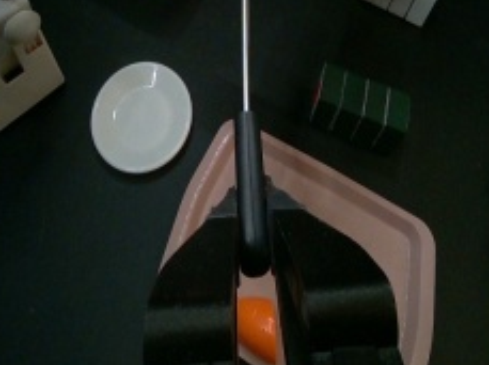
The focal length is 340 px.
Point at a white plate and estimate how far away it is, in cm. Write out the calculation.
Position in the image: (142, 118)
Opposite edges: (92, 117), (191, 117)
Size in the image = 191 - 92 = 99 px
True size ≈ 9.6 cm
Depth = focal length × true size / size in the image = 340 × 9.6 / 99 = 33.0 cm
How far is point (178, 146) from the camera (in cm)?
32.1
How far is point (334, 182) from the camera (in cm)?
31.7
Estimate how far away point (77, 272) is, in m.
0.281
